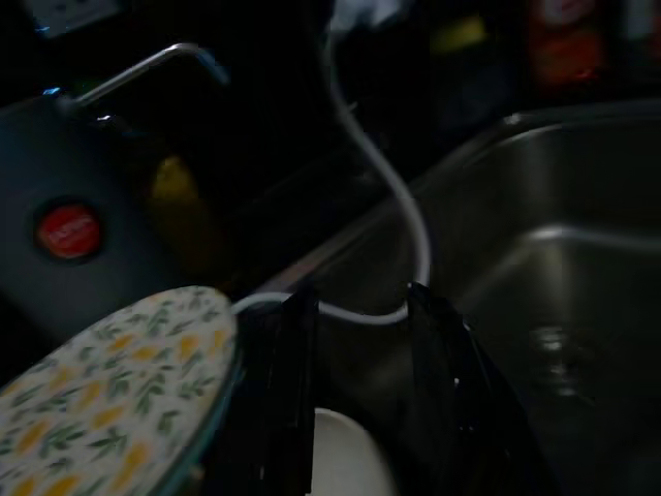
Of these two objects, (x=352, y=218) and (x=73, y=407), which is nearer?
(x=73, y=407)

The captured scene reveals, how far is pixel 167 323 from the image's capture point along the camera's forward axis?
0.260 m

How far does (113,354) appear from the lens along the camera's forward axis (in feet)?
0.861

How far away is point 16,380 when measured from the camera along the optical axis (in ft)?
0.941

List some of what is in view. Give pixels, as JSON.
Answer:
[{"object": "white bowl", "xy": [346, 455]}]

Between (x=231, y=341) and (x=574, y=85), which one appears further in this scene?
(x=574, y=85)

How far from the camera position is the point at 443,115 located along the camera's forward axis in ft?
2.211

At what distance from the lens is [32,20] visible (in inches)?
16.14

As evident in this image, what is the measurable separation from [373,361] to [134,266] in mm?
342

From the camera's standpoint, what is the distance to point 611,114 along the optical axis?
53.1 cm

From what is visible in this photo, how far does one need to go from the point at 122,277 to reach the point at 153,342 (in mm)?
88

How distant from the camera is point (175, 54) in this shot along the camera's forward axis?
0.287m

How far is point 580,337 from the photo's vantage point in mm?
503

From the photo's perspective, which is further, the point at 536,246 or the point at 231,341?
the point at 536,246

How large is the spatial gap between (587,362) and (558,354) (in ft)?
0.104

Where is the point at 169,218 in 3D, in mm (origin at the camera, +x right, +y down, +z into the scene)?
(-186, -38, 477)

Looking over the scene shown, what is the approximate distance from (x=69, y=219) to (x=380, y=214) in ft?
1.209

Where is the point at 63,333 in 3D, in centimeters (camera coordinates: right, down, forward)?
(-20.4, 6.4, 31.2)
